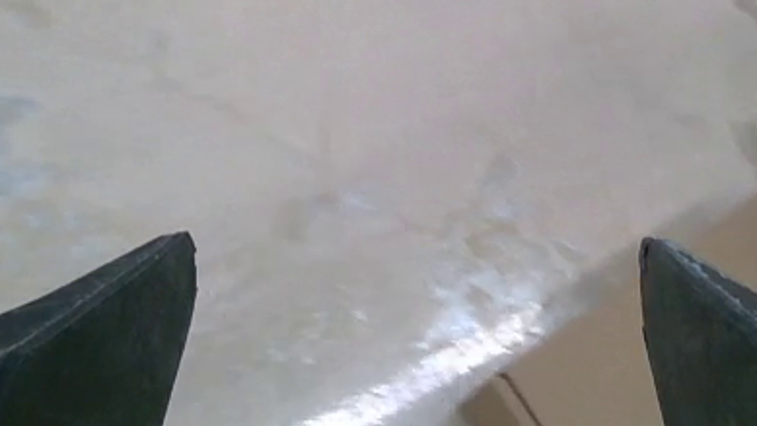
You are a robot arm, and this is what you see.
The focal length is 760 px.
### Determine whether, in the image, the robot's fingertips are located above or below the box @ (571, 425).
Above.

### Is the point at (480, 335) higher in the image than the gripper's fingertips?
No.

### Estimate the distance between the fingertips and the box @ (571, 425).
Roughly 178 mm.

